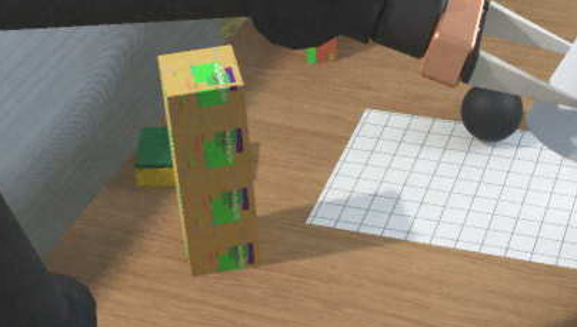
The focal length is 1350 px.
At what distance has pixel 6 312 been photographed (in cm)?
102.8

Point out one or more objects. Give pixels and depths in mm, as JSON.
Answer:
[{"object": "ball", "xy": [490, 113], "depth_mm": 1426}]

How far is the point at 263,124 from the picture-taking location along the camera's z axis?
1.524 m

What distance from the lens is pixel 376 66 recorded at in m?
1.609

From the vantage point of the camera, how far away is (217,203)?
1.272 metres

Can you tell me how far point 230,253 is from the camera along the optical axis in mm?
1310
